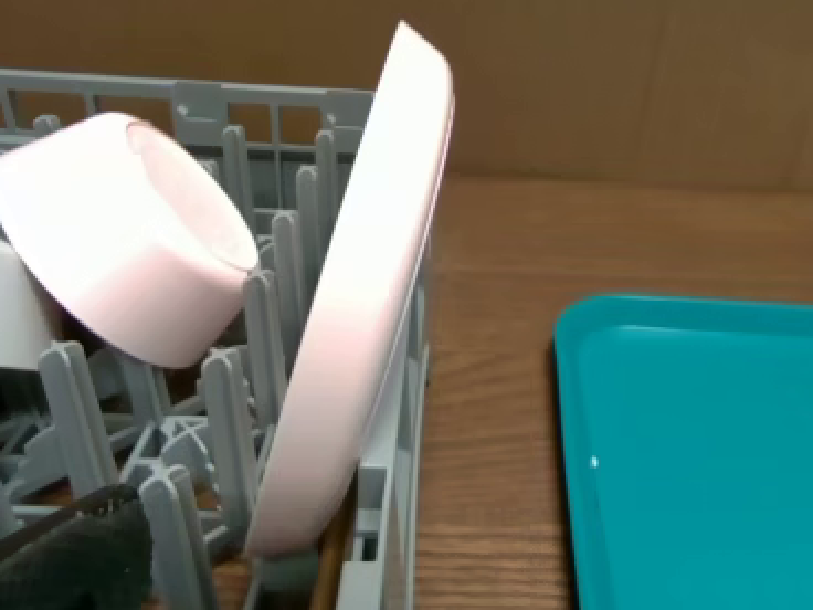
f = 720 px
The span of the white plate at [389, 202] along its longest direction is 0.14 m.
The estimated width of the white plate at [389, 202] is 0.02 m.
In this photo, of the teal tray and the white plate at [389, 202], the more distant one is the teal tray.
